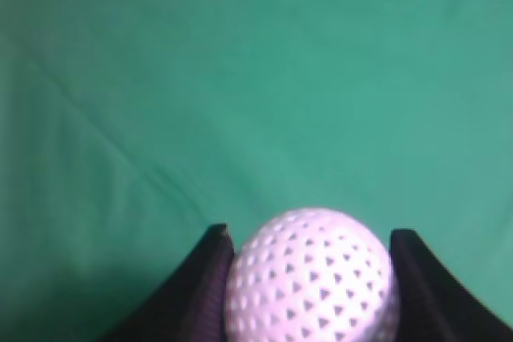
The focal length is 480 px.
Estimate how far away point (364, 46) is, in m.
0.37
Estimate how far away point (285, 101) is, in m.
0.37
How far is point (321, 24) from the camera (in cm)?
39.1
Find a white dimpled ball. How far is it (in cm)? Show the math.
Pixel: (313, 308)
Opposite edges: (226, 291), (397, 291)
Size in pixels = 397 − 226 = 171 px
Real size ≈ 3.5 cm
Depth = focal length × real size ÷ size in pixels = 480 × 3.5 ÷ 171 = 9.8 cm
